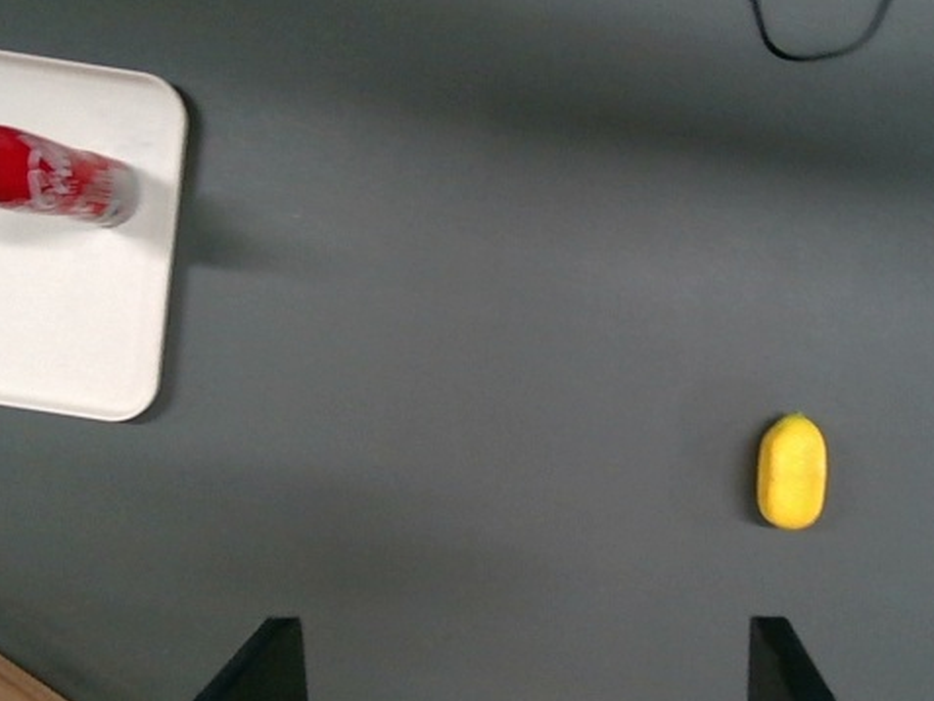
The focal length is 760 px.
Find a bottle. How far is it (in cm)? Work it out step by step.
Location: (10, 167)
Edge pixels: (19, 208), (42, 137)
Size in pixels = √((42 − 19)² + (208 − 137)²) = 75 px
Actual size ≈ 4.9 cm
Distance = focal length × actual size ÷ size in pixels = 760 × 4.9 ÷ 75 = 49.7 cm
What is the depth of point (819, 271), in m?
0.582
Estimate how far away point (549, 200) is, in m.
0.576
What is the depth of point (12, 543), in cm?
59.6
